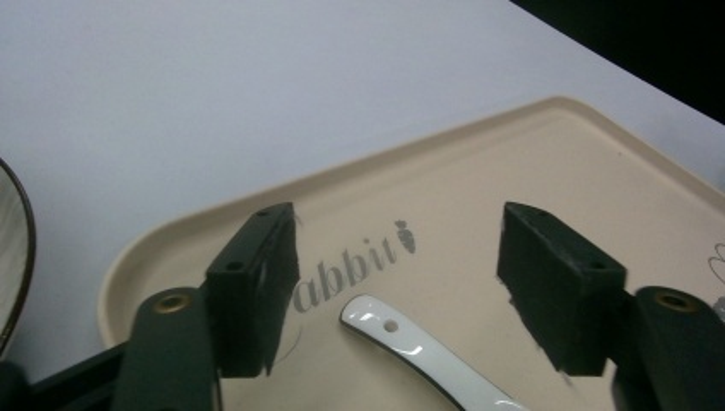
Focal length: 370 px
Which of the two, point (366, 100) or point (339, 211), is further from the camera? Answer: point (366, 100)
Which of the two, point (238, 297) or point (532, 218), is further from the camera? Answer: point (532, 218)
Which of the two, point (330, 120) or point (308, 213), is further from the camera? Answer: point (330, 120)
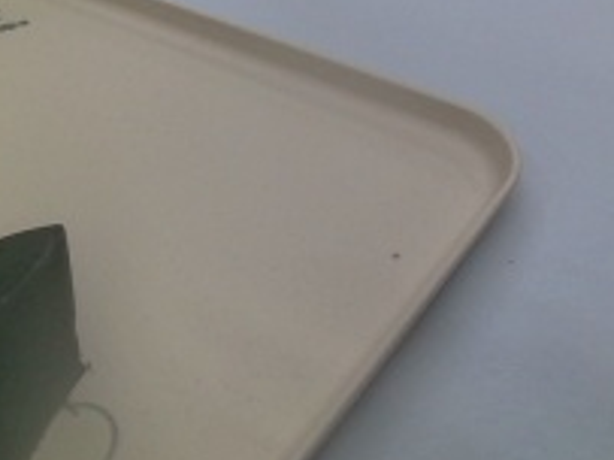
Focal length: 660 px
Which of the two, point (458, 4) or point (488, 285), is further from the camera? Answer: point (458, 4)
Which of the two, point (270, 458) or point (110, 122), is further from the camera? Answer: point (110, 122)
Which of the two, point (409, 261) or point (391, 428), is further from the camera? Answer: point (409, 261)
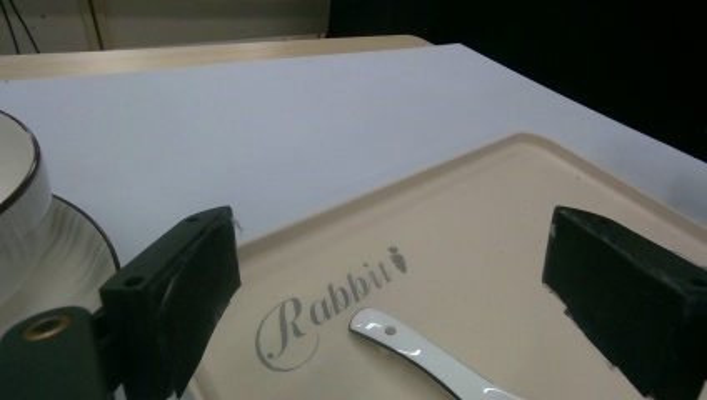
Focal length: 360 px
Which of the two, point (139, 209) or point (300, 110), is further from the camera? Answer: point (300, 110)
Which of the two, point (561, 195) or point (456, 360), is further from the camera? Answer: point (561, 195)
Which of the two, point (531, 142) or point (44, 169), is further from the camera? Answer: point (531, 142)
